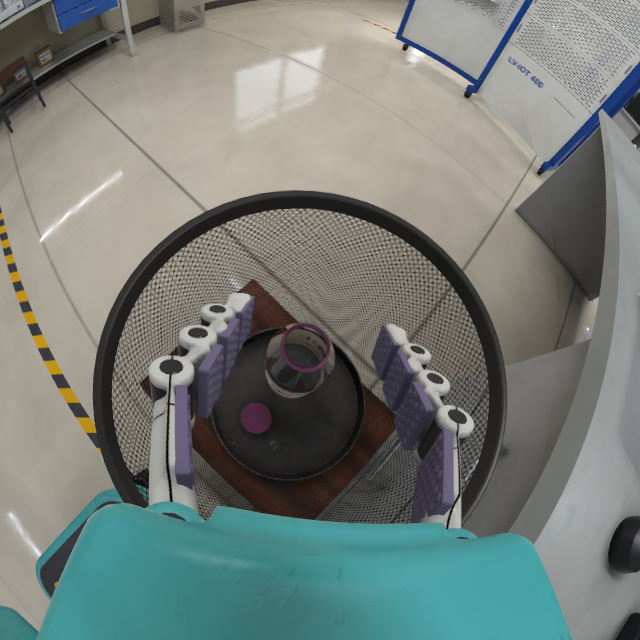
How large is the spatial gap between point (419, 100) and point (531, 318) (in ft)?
4.924

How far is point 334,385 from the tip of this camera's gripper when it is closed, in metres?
0.307

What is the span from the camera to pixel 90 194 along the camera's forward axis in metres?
0.954

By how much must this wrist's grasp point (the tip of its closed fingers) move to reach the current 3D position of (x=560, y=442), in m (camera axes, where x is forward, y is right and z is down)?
(0.017, 0.187, 0.083)

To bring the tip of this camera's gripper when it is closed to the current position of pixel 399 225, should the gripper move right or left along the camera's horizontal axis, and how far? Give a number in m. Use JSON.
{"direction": "right", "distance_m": 0.058}

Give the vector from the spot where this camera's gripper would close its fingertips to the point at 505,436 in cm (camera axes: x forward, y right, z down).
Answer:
(14.3, 22.2, 12.7)

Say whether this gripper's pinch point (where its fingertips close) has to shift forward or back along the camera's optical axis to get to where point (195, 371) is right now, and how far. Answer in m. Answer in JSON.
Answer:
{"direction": "back", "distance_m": 0.051}

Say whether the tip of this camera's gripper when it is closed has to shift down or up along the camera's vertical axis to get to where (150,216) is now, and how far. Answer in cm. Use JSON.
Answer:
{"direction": "up", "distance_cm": 39.9}

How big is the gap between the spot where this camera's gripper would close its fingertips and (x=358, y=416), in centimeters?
31.2

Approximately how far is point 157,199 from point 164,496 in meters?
1.222

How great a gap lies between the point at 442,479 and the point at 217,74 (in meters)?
2.075

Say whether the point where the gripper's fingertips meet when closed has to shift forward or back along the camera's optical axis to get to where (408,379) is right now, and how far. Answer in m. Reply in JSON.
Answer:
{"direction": "back", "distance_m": 0.028}

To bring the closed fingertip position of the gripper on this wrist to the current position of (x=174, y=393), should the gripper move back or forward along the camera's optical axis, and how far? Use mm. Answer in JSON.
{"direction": "back", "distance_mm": 71}

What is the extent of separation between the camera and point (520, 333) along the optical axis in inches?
42.41

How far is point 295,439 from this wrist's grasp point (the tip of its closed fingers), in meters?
0.307

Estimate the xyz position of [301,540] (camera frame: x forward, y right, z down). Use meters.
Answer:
(0.039, -0.003, 0.035)

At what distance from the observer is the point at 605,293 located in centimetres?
22.2

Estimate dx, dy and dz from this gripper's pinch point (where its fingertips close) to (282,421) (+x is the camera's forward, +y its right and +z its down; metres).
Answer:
(0.265, -0.051, 0.135)

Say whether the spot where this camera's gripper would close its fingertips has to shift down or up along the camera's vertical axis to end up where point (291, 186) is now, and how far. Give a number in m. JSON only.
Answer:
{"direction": "up", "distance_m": 0.533}

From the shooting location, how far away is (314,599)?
27 mm
